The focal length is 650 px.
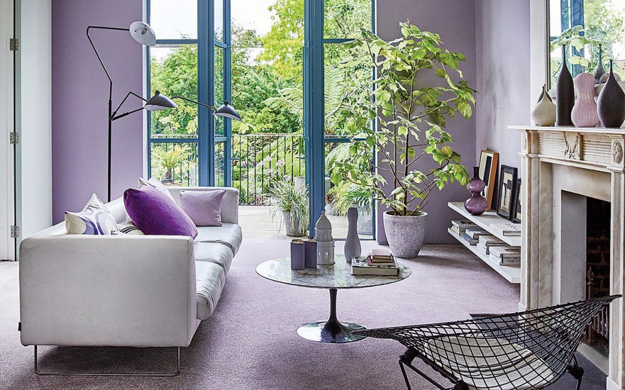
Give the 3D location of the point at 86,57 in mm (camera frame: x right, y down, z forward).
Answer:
(-2112, -1285, 6062)

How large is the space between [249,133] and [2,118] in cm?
462

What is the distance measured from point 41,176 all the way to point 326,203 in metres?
2.66

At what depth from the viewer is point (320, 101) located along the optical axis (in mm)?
6297

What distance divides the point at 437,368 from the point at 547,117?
7.02 ft

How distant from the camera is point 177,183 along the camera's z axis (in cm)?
628

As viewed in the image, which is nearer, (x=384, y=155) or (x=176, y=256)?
(x=176, y=256)

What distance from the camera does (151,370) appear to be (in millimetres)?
3031

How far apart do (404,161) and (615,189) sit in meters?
3.22

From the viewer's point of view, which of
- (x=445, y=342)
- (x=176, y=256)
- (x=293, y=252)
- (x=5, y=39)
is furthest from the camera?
(x=5, y=39)

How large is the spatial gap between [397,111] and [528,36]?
1.33m

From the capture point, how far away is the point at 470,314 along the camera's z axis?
4008 mm

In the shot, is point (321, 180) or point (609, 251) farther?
point (321, 180)

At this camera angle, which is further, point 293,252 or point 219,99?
point 219,99

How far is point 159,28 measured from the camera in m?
6.20

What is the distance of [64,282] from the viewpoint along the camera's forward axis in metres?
2.93

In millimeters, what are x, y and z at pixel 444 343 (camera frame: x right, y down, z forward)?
(431, 488, 2125)

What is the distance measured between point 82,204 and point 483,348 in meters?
4.81

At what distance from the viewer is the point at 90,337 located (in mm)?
2959

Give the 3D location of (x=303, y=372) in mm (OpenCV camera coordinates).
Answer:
(-44, 832, 3045)

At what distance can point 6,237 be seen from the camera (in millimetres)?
5426

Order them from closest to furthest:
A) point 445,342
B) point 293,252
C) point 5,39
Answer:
point 445,342, point 293,252, point 5,39

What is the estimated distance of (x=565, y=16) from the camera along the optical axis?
3508 mm
